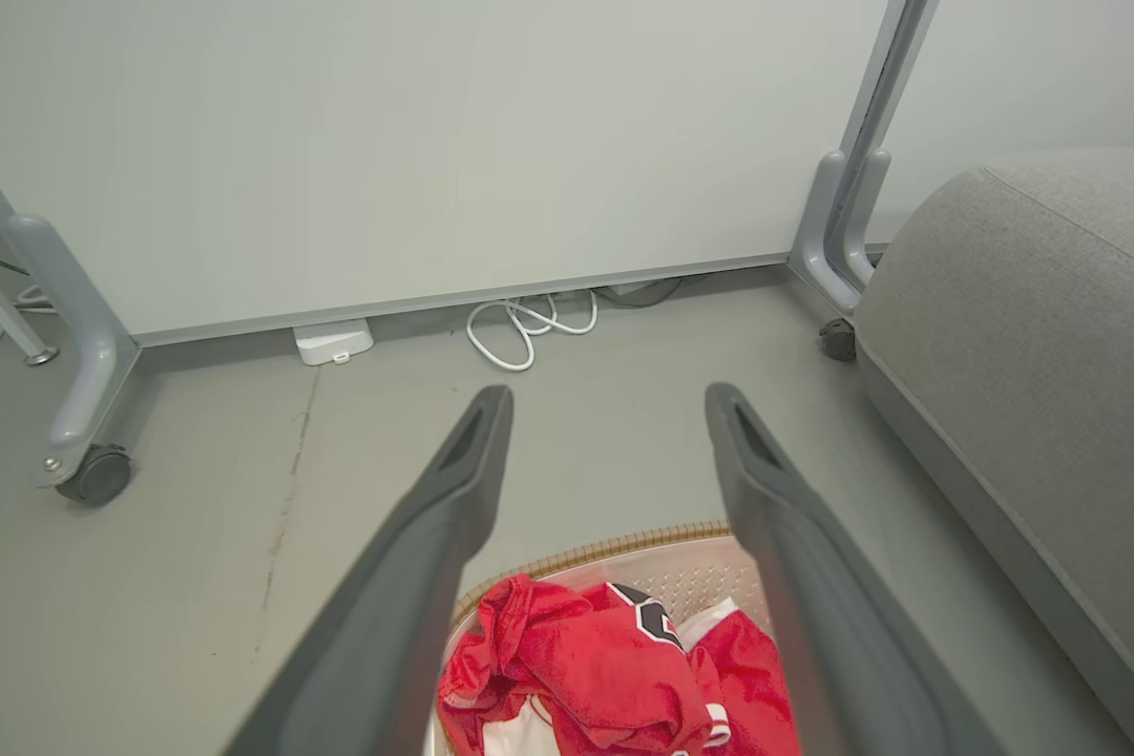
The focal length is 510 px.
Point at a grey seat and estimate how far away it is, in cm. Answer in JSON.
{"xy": [1079, 311], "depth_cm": 37.4}
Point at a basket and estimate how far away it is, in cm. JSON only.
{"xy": [683, 563], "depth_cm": 39.5}
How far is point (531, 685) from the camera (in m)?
0.330
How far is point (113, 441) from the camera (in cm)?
58.3
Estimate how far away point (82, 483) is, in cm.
50.0
